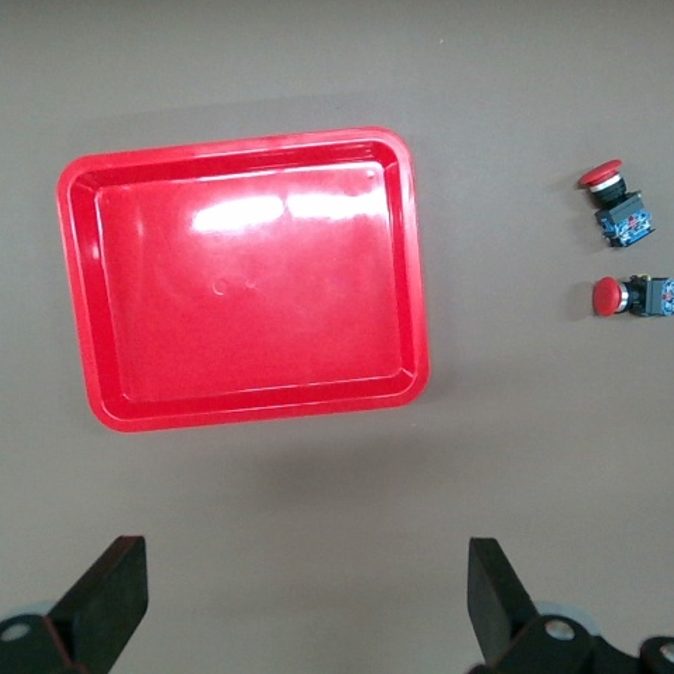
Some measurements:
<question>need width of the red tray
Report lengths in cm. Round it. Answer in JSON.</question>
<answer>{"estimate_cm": 33}</answer>
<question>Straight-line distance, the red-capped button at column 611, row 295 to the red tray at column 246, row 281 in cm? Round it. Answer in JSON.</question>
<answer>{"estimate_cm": 35}</answer>
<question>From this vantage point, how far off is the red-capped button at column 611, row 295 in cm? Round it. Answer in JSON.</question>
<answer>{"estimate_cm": 52}</answer>
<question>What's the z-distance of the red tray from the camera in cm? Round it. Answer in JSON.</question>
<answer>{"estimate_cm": 54}</answer>
